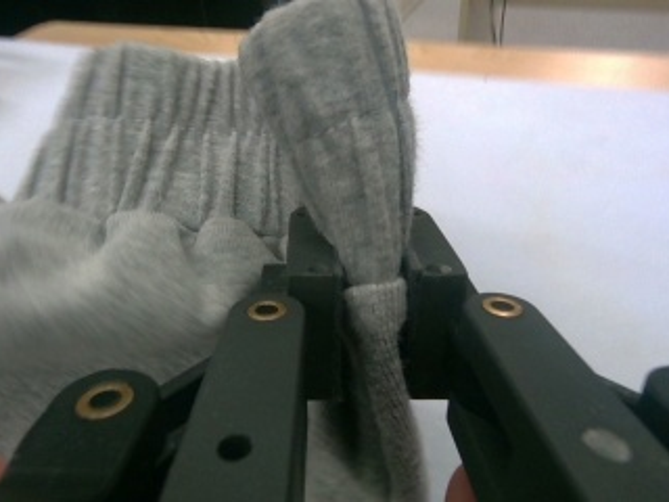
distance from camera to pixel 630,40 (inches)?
approximately 66.1 in
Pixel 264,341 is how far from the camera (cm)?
approximately 6.8 cm
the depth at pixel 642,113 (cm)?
approximately 27.4 cm
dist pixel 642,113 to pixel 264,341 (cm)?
approximately 29.9 cm
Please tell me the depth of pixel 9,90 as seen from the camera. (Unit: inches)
approximately 16.0 in
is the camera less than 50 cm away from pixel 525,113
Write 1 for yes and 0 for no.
1
